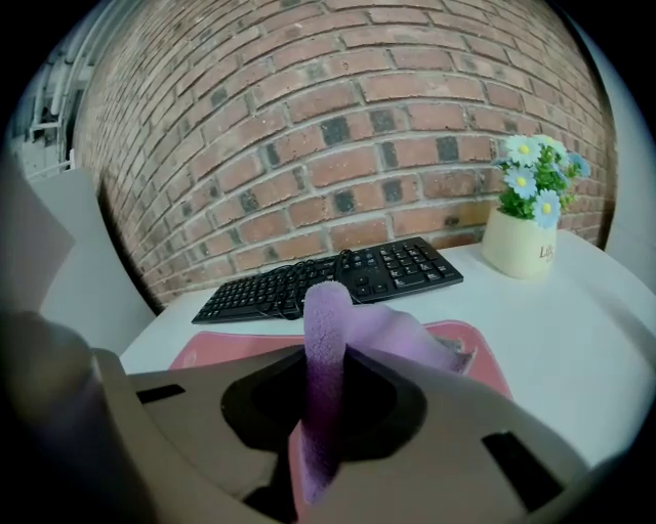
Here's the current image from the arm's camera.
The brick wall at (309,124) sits 19.5 cm from the camera.
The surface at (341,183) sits 23.8 cm from the camera.
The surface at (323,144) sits 21.0 cm from the camera.
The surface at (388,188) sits 23.2 cm from the camera.
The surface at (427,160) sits 19.7 cm from the camera.
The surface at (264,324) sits 20.2 cm from the camera.
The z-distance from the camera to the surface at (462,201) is 21.6 cm.
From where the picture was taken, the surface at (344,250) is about 26.3 cm away.
